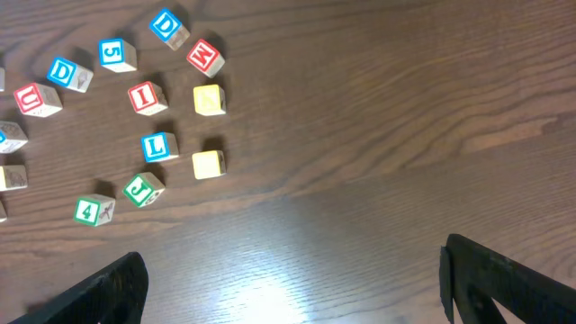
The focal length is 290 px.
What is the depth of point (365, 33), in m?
0.368
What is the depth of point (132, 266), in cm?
8.9
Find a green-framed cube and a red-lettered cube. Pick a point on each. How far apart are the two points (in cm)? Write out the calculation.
Green-framed cube: pixel (142, 190), depth ~ 35.1 cm
Red-lettered cube: pixel (39, 103), depth ~ 35.4 cm
Gap across the image ~ 16.7 cm
Depth gap = 35.4 - 35.1 = 0.3 cm
Distance = sqrt(gap across the image**2 + depth gap**2) = sqrt(16.7**2 + 0.3**2) = 16.7 cm
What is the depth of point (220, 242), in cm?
37.8
